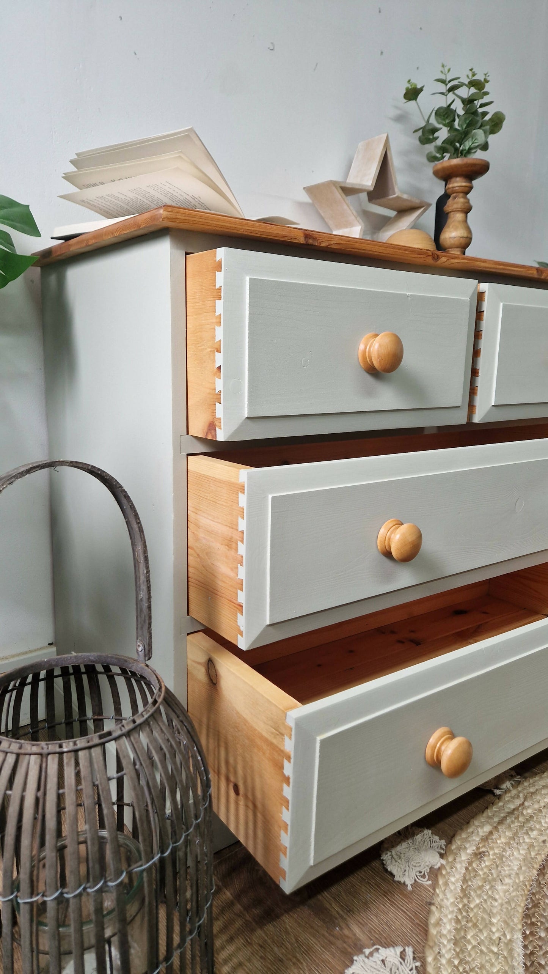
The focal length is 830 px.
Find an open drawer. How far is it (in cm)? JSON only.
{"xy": [316, 347], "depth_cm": 77.6}
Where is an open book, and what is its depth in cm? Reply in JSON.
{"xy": [149, 181], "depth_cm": 79.5}
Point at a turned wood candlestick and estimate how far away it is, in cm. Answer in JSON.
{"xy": [459, 200], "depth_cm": 120.5}
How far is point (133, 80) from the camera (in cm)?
106.0
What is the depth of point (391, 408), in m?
0.86
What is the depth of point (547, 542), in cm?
101.2
